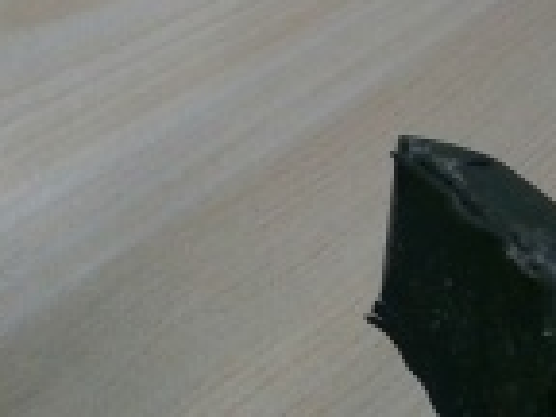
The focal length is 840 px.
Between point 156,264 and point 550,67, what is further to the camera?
point 550,67

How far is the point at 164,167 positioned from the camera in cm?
16.0

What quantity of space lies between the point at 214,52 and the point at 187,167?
2.9 centimetres

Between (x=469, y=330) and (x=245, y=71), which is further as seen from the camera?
(x=245, y=71)

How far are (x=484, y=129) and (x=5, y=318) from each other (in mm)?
113

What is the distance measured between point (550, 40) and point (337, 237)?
0.085 meters

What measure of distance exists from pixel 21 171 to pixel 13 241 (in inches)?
0.54

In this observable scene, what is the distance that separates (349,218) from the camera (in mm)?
172

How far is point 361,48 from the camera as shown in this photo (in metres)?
0.191

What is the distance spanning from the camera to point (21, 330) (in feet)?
0.449

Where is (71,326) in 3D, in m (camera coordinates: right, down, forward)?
(-0.035, 0.020, 0.140)

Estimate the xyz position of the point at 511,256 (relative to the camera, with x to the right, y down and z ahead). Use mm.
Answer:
(21, 4, 82)

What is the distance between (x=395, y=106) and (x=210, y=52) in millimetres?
42

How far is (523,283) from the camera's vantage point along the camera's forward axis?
0.081 m

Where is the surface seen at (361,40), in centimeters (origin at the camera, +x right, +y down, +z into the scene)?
(1.8, -3.8, 19.2)

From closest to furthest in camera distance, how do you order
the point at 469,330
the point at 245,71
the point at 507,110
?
the point at 469,330 → the point at 245,71 → the point at 507,110

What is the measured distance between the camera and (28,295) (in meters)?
0.140

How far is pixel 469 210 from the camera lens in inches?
3.50

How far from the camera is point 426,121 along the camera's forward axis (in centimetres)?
19.0

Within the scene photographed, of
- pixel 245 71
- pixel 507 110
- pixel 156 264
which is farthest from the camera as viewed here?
pixel 507 110

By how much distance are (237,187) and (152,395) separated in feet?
0.144

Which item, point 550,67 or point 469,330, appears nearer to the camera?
point 469,330

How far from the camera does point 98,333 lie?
0.142 m
